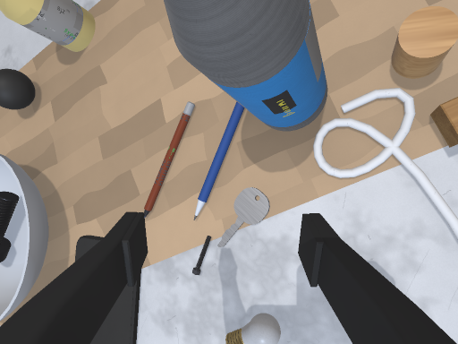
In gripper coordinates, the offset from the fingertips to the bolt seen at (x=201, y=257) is two centimetres left, eight centimetres down and nine centimetres forward.
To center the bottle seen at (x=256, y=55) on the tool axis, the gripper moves one centimetre right and seven centimetres up.
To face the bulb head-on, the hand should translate two centimetres right and ten centimetres down.
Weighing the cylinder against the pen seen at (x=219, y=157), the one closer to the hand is the pen.
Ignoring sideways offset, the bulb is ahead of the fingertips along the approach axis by four centimetres.
